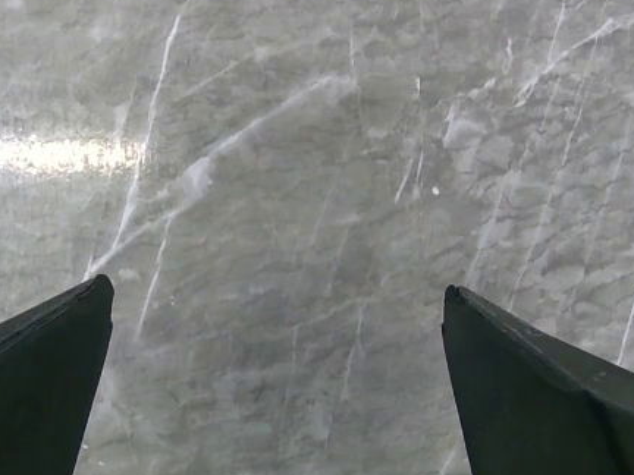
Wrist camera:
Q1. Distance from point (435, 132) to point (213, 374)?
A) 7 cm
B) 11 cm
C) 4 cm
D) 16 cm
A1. D

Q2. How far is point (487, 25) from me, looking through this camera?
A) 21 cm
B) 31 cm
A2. B

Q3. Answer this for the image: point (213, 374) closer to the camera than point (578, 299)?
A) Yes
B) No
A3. A

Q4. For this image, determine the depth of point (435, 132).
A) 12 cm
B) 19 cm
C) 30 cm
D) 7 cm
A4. C

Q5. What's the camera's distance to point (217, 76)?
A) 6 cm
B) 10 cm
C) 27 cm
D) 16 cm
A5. C

